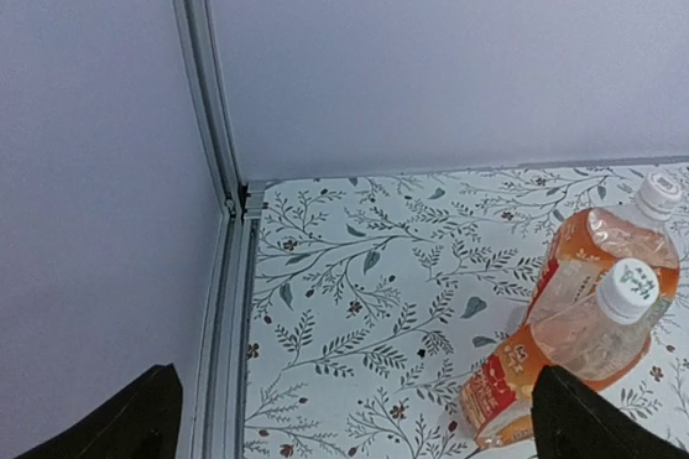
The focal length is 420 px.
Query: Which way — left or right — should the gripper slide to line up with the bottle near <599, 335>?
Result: Right
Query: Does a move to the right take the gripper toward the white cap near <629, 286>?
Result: Yep
